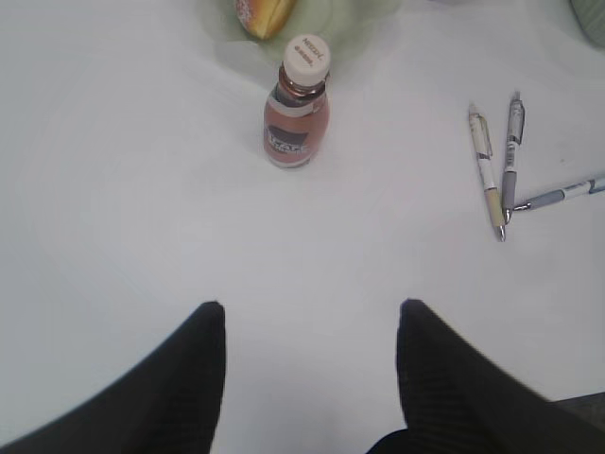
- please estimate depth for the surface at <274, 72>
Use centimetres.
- 49.4 centimetres.
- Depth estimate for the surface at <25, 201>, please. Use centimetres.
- 44.1 centimetres.
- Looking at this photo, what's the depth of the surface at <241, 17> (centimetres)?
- 46.8 centimetres.
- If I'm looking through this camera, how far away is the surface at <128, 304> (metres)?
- 0.429 metres.
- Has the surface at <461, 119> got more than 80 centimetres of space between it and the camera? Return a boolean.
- False
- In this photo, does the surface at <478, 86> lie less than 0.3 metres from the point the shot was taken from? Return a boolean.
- False
